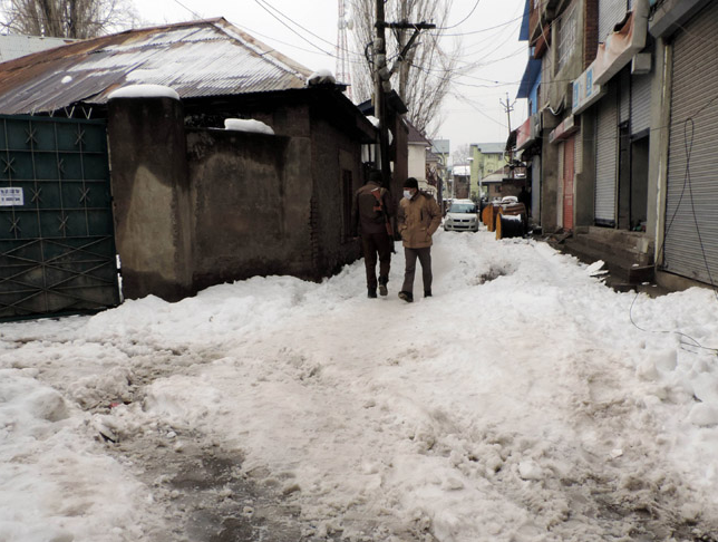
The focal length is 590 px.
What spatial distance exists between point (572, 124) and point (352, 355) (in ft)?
47.4

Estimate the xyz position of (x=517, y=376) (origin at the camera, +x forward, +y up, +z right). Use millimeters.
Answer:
(4767, -859, 1290)

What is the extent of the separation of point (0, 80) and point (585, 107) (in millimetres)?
14969

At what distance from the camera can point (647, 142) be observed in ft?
41.0

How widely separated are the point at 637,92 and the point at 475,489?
11.3 m

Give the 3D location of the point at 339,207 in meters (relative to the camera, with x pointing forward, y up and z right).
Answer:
(12.07, 1.28, -0.40)

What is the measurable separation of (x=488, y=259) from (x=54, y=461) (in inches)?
465

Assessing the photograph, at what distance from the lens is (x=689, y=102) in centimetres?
874

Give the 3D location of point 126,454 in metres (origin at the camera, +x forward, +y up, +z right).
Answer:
(3.71, -1.19, -1.50)

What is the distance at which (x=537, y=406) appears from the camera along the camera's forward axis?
432cm

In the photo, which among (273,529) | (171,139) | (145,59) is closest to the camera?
(273,529)

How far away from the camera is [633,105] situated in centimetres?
1238

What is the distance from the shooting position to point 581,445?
3826mm

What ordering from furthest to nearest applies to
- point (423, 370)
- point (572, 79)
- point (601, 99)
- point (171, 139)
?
point (572, 79)
point (601, 99)
point (171, 139)
point (423, 370)

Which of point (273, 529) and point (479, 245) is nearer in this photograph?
point (273, 529)

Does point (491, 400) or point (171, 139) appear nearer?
point (491, 400)

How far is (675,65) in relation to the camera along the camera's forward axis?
9287 mm

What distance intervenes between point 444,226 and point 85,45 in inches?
781

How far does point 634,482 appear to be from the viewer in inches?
133

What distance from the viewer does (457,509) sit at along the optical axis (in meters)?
3.01

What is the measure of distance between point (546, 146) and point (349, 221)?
1247cm

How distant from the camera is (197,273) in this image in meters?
8.58

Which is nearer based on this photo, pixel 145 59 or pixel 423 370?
pixel 423 370
